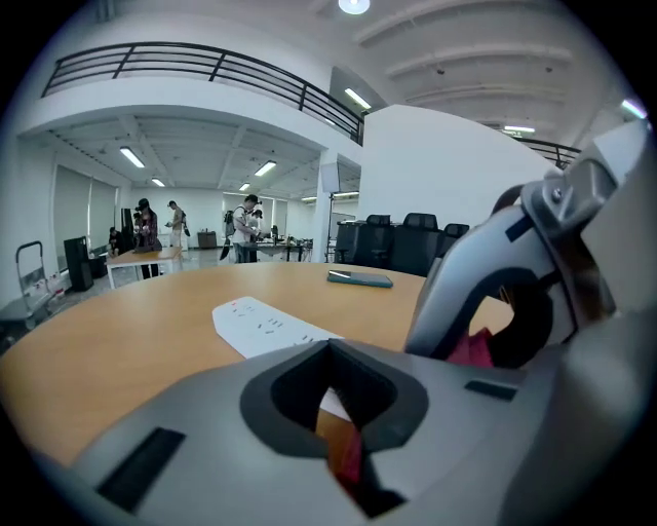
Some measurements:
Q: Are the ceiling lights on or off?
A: They are on.
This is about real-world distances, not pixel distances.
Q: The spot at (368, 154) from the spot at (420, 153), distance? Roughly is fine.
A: Roughly 1.2 m in a straight line.
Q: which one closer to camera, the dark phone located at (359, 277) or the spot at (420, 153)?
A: The closer one is the dark phone located at (359, 277).
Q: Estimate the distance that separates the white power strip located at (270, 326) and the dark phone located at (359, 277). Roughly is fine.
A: They're about 0.3 m apart.
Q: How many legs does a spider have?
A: Eight legs
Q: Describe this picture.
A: A wide fisheye view from a gripper shows a wooden table in a large white room, with people standing in the background and a railed balcony above.
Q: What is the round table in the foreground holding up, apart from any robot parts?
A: A white power strip and a phone are on the table.
